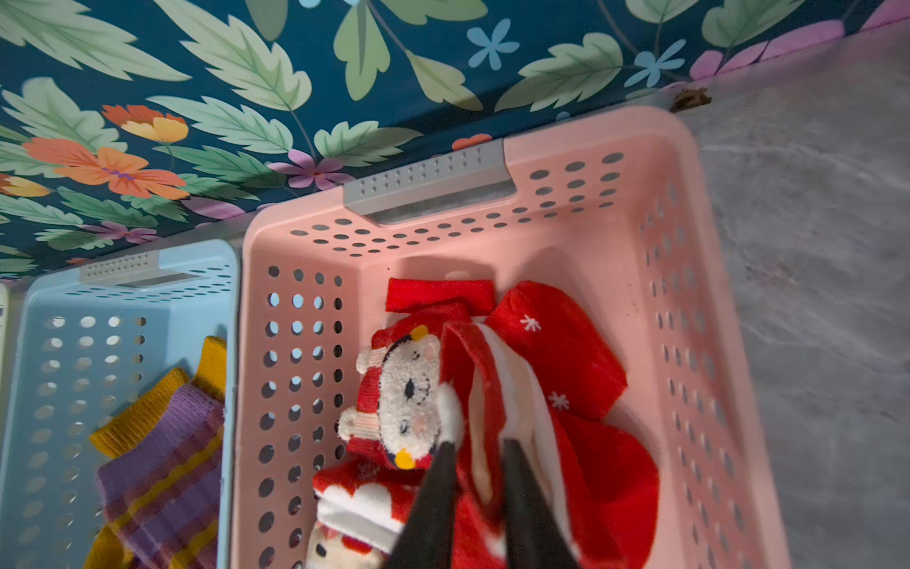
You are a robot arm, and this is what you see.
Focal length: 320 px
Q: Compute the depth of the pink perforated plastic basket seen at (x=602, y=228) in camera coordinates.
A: I'd say 19.3 centimeters.
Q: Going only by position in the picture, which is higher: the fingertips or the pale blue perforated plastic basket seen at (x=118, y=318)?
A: In the picture, the pale blue perforated plastic basket seen at (x=118, y=318) appears higher than the fingertips.
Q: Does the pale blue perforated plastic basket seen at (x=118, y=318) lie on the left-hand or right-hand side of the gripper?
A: Left, as far as I can tell.
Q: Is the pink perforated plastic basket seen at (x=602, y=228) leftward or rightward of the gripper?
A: That's right.
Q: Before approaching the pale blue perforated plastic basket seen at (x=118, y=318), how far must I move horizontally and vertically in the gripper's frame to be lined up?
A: Go 29.8 centimeters left and 6.2 centimeters down.
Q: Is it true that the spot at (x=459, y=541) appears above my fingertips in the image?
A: No.
